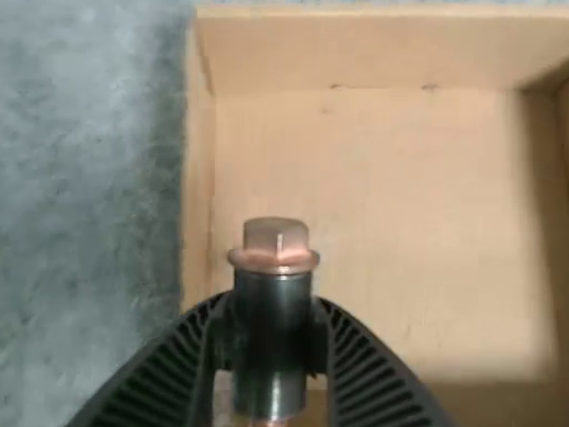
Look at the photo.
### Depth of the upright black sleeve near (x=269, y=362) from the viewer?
11.5 cm

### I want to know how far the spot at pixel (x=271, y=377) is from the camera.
11.6 cm

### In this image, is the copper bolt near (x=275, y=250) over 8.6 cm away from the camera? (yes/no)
yes

